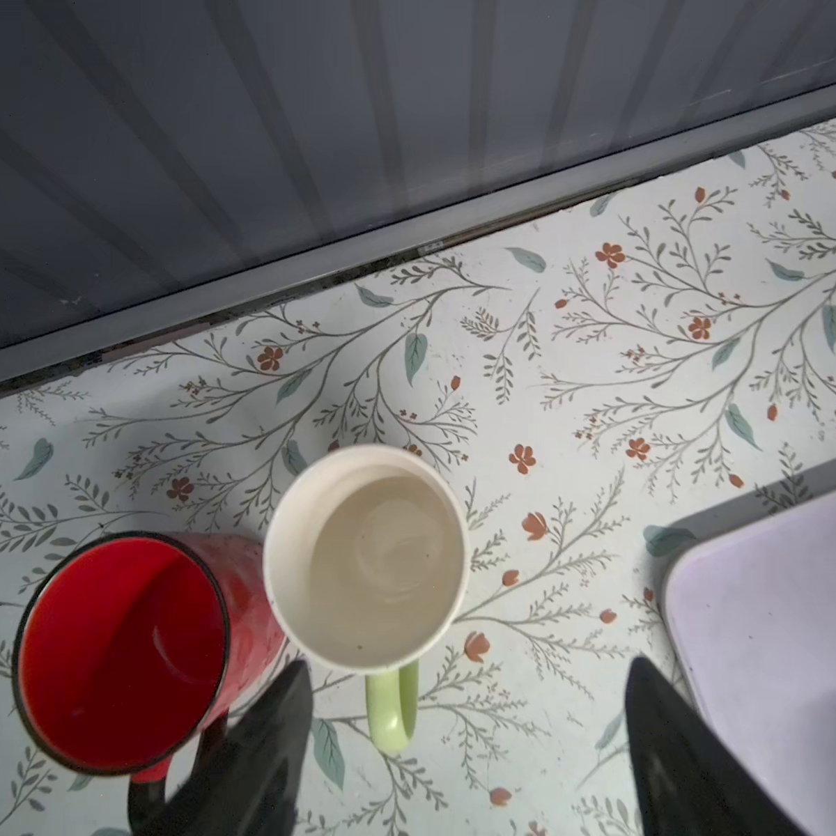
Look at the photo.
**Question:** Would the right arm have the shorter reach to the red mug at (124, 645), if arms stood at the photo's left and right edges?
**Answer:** No

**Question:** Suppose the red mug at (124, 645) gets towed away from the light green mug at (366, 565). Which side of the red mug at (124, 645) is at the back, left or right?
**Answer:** Right

